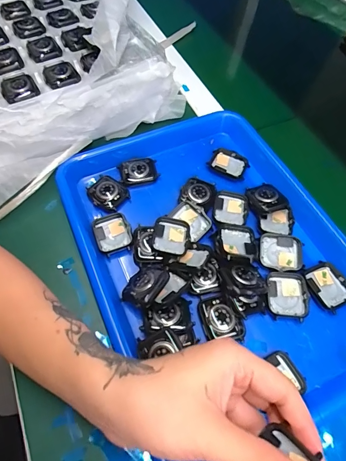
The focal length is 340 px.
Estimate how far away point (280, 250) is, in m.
0.347
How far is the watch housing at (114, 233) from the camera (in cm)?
36.4
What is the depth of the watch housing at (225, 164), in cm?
42.6
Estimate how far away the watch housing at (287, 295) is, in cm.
32.7
